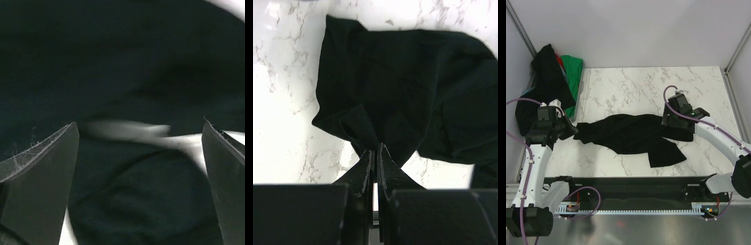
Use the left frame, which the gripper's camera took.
the black t-shirt near (95,65) left-right relation to gripper: left
gripper advance to level with the black t-shirt near (95,65) (cm): 10.8
